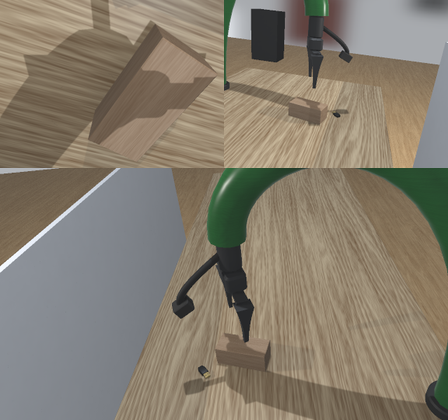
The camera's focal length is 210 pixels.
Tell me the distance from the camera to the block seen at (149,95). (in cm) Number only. 16.5
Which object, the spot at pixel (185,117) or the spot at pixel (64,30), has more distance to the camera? spot at pixel (185,117)
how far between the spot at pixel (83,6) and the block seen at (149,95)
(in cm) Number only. 9.7
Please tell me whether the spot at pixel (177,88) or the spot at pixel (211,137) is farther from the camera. spot at pixel (211,137)
